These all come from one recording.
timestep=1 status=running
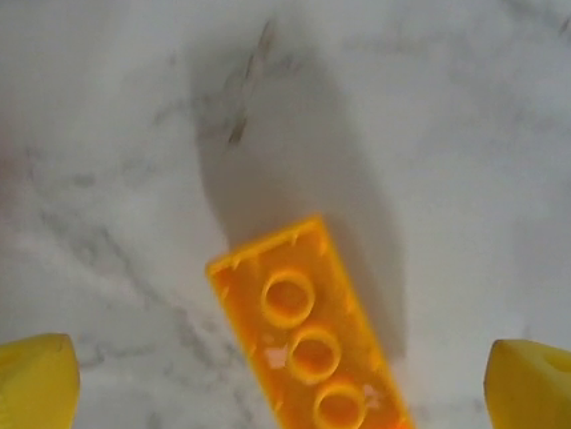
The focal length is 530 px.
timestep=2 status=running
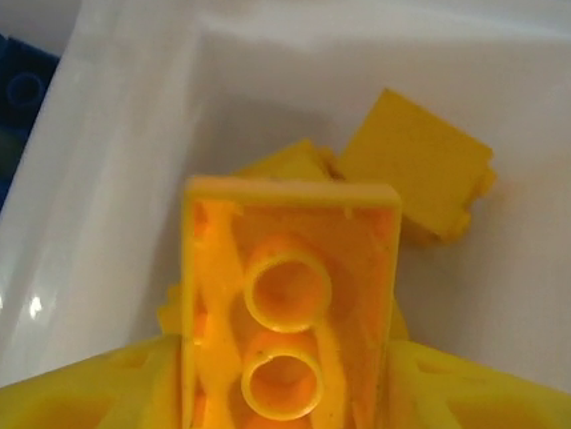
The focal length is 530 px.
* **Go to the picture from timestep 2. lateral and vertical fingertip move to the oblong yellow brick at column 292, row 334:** Right: 0.1 in; up: 0.6 in
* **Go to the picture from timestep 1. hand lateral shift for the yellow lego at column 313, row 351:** Right: 0.3 in
